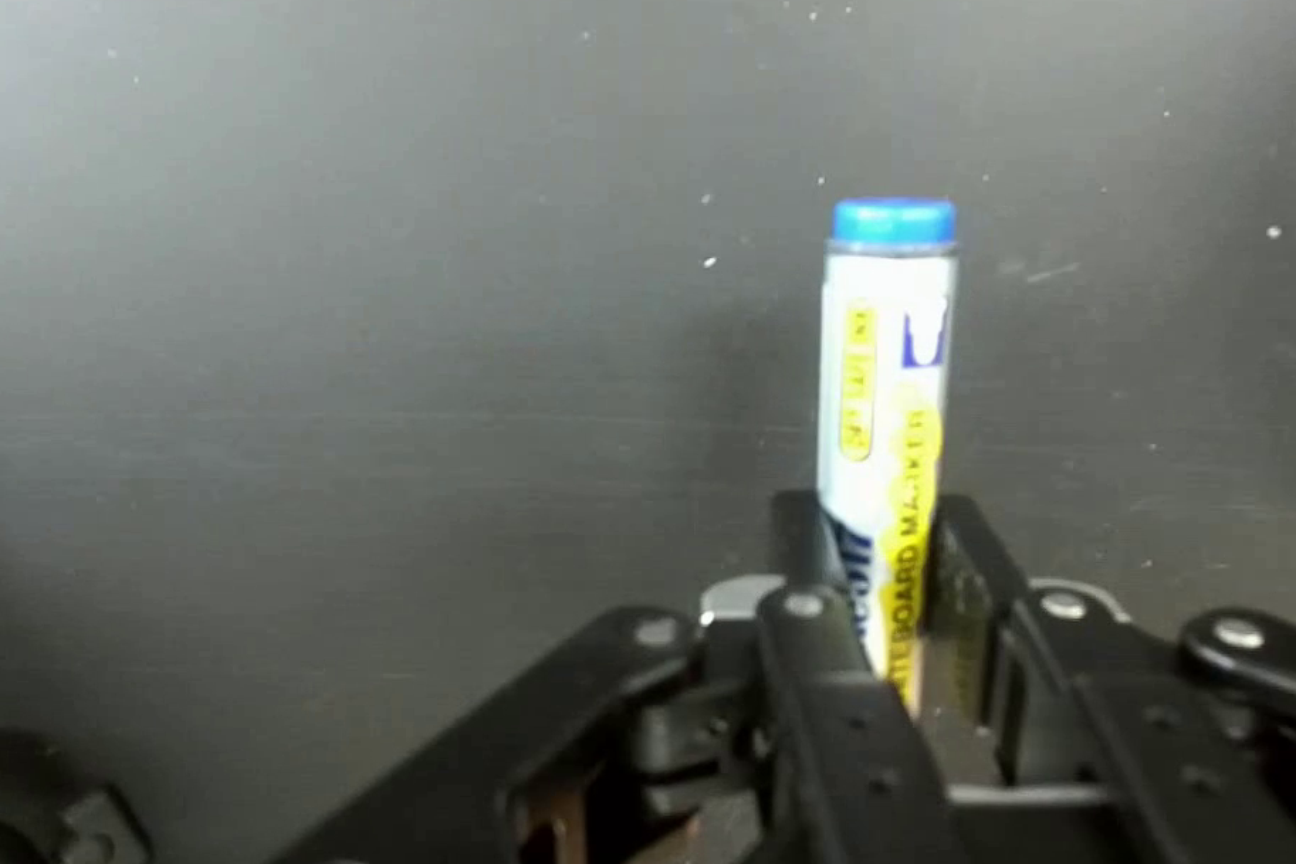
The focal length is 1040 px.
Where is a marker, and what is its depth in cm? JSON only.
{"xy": [889, 373], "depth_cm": 15.0}
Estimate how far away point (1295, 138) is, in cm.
21.7
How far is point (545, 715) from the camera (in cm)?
10.5
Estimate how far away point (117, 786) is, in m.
0.252
